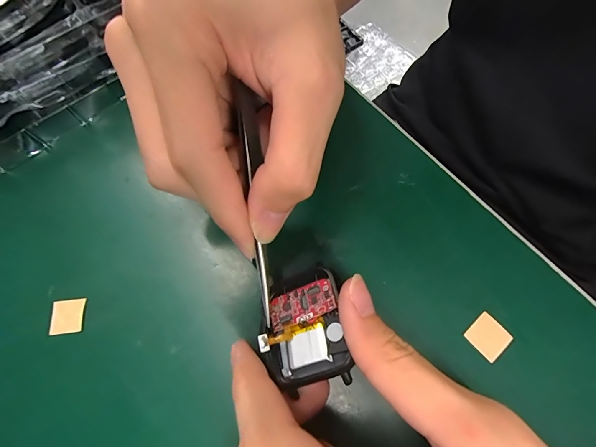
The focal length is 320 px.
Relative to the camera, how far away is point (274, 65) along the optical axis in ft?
0.395

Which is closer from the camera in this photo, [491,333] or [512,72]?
[491,333]

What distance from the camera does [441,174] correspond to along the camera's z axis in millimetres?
171

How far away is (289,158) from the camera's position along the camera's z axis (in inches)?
4.63

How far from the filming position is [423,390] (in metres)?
0.100

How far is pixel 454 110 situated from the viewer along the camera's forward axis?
0.350 meters

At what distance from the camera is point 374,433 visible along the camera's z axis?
13.5 centimetres

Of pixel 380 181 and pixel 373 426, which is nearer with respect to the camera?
pixel 373 426

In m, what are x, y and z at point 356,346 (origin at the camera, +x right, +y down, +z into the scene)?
(0.020, 0.042, 0.110)

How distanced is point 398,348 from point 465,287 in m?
0.060

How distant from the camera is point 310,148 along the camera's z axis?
0.391 feet

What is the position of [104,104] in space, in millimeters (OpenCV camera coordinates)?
(-114, -70, 190)

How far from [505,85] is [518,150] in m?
0.061

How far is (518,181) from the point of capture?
31.1 centimetres

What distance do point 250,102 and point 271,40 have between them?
3.1 cm

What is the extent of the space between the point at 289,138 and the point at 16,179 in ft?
0.580

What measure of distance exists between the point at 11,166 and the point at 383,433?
0.235 metres

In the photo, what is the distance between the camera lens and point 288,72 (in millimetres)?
119

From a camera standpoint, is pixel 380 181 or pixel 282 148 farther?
pixel 380 181

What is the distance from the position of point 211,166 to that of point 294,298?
0.066 meters

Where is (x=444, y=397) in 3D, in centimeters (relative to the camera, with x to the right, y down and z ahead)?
(4.5, 5.3, 9.9)

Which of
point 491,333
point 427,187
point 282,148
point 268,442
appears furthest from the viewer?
point 427,187

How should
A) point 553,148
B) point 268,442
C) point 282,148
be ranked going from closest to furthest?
point 268,442
point 282,148
point 553,148
